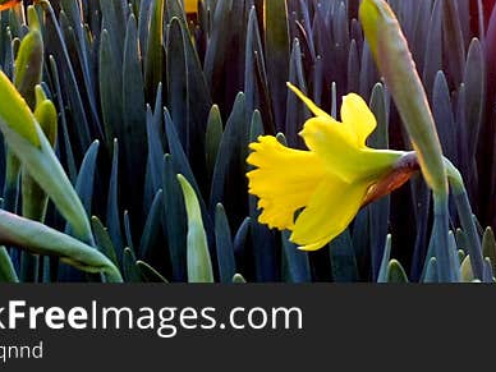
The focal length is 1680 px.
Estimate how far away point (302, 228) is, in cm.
77.5
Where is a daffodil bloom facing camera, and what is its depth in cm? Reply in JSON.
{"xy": [324, 173], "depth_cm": 77.4}
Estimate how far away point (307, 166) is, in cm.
77.8
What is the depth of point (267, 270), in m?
0.897
